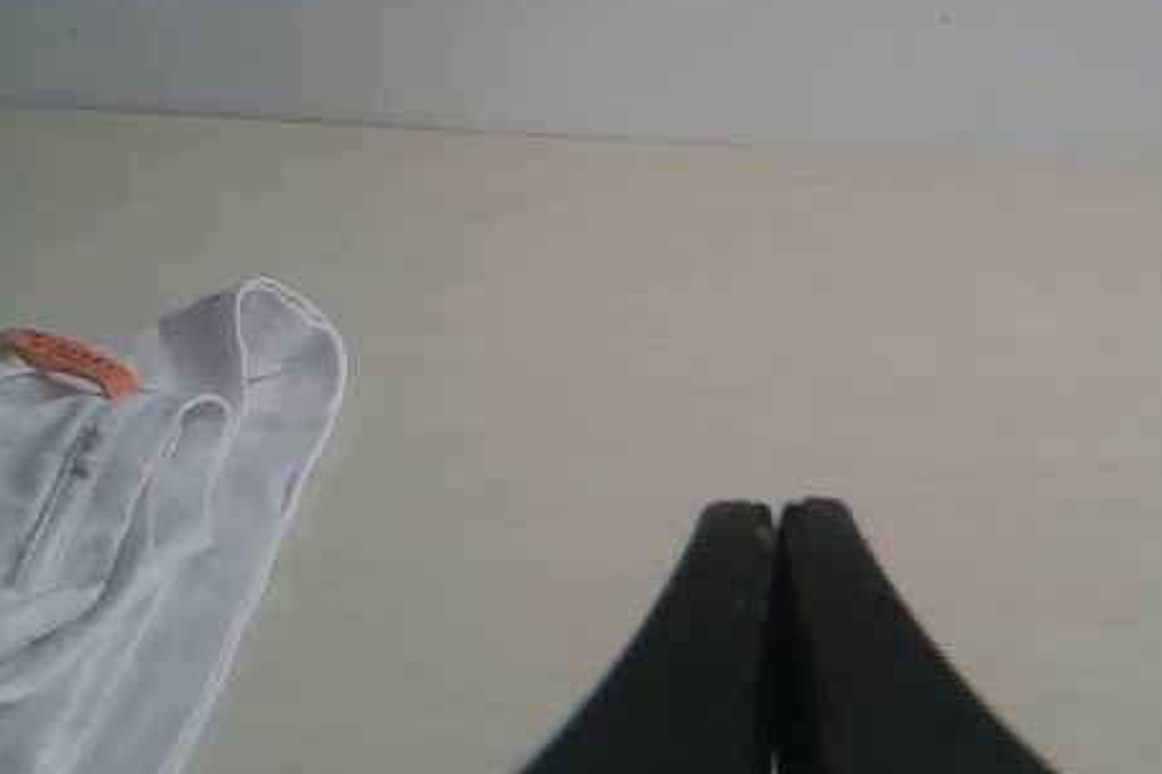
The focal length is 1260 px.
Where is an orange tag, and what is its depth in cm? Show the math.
Location: (47, 351)
Edge pixels: (4, 333), (140, 387)
Span in pixels = sqrt((140 - 4)^2 + (387 - 333)^2) = 146 px
Real span: about 5.1 cm
Depth = focal length * real span / span in pixels = 1260 * 5.1 / 146 = 44.0 cm
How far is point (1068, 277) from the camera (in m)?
0.597
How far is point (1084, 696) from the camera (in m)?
0.372
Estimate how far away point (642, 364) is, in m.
0.505
